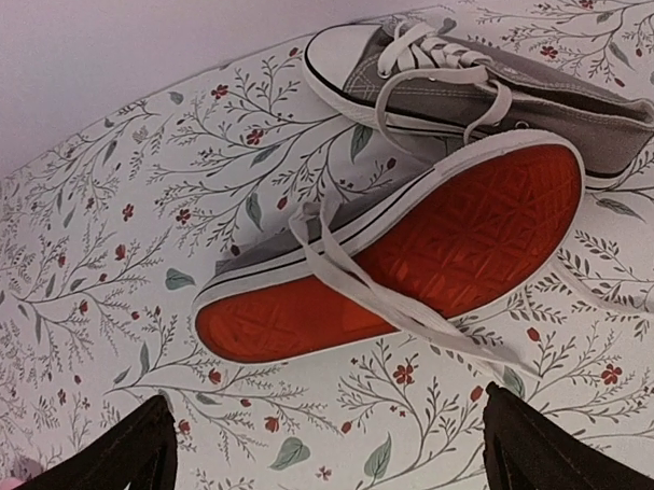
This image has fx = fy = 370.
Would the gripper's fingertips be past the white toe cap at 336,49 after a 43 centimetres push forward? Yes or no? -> yes
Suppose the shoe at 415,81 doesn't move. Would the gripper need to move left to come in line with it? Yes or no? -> no
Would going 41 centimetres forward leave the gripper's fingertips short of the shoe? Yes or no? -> no
